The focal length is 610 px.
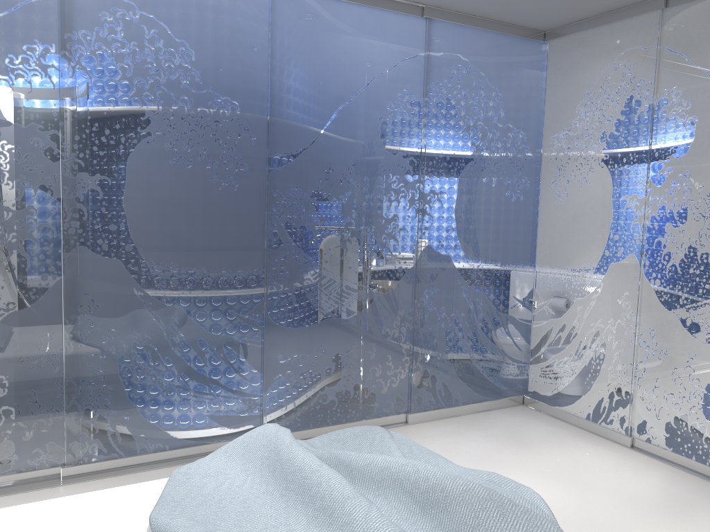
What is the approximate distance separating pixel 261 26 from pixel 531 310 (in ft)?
9.05

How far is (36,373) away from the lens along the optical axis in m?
3.10

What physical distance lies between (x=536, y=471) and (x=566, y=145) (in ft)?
7.17

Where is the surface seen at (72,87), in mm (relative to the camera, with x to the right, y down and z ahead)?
(-1390, -878, 3025)

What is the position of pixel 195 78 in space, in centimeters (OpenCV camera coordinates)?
(-86, -101, 331)

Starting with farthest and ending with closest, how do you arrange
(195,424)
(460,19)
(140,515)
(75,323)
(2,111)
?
(460,19) > (195,424) > (75,323) > (2,111) > (140,515)

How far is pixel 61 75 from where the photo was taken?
300cm

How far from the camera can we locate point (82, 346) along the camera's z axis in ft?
10.4

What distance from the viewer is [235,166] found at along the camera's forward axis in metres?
3.46

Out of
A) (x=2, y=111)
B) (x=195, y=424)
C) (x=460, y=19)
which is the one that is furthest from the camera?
(x=460, y=19)

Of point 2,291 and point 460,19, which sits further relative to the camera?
point 460,19

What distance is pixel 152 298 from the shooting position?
10.9ft

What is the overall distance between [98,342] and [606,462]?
2.96m

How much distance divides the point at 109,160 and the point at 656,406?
343 cm

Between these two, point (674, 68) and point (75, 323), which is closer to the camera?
point (75, 323)

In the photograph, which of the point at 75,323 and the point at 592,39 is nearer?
the point at 75,323

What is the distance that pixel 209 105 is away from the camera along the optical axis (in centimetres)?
336

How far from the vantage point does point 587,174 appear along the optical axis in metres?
4.11

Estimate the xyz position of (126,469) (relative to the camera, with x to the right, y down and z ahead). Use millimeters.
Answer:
(-1238, 1103, 3331)

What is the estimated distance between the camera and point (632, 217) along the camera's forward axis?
3813mm

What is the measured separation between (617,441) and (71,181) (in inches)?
141

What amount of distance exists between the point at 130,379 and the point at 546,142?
3.19 metres

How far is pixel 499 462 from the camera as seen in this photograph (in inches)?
141
